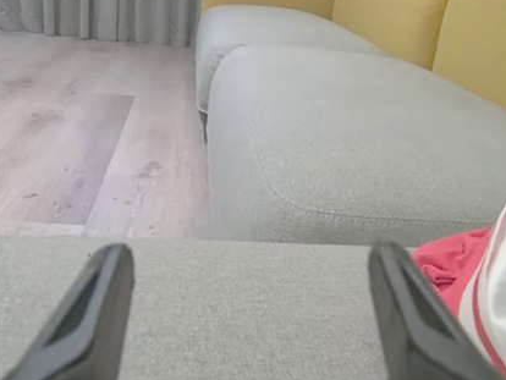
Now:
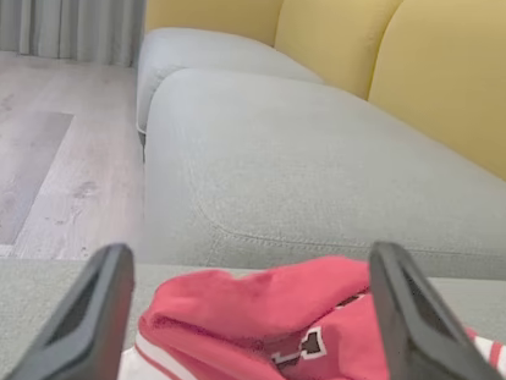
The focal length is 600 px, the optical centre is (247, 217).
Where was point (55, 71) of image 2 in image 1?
[115, 54]
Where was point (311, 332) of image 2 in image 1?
hidden
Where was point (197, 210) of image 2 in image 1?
[267, 187]
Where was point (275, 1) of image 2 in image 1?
out of view
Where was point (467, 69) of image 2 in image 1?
out of view
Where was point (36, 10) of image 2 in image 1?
out of view
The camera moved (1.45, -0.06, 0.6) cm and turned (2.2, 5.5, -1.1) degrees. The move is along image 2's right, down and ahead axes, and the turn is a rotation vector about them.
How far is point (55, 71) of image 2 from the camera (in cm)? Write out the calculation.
In image 1: (115, 54)
Lens distortion: small
With the camera's turn undone = (115, 54) rotated by (-2.2, -5.5, 1.1) degrees = (58, 72)
Shift in x = 58 − 55 = 3 px, too small to triangulate
Depth by eye ≈ 304.6 cm
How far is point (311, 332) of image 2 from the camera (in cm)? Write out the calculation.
In image 1: hidden, so can't triangulate
Depth by eye ≈ 25.5 cm
